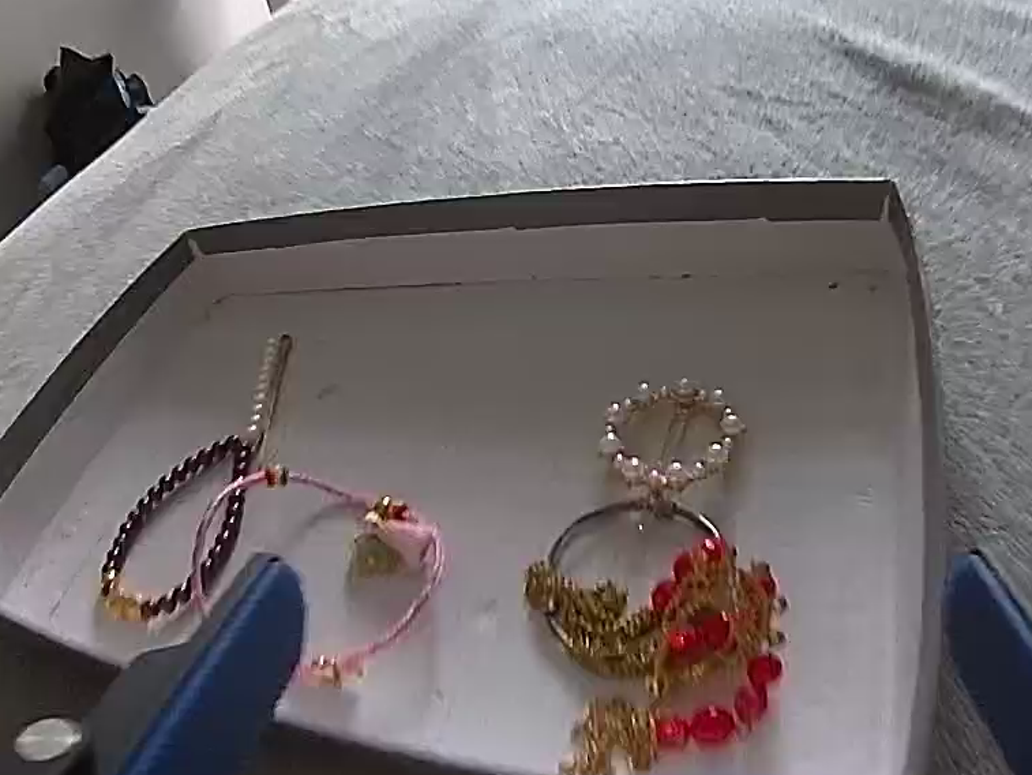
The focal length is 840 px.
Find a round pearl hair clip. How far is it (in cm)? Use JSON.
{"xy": [661, 474], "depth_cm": 22.4}
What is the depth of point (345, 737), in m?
0.141
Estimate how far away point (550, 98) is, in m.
0.433
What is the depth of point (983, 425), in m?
0.216
